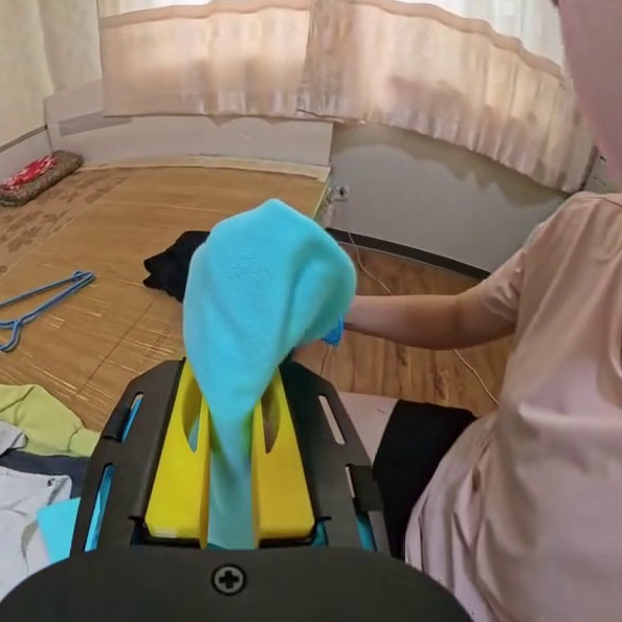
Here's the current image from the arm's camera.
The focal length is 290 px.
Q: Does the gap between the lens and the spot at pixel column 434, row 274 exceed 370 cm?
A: No
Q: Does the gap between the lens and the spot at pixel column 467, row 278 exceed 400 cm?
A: No
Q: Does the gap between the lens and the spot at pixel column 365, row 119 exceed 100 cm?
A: Yes
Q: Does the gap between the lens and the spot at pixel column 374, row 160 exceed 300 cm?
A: No
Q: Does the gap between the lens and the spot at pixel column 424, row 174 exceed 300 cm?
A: No
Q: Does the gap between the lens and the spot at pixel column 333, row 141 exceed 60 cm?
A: Yes
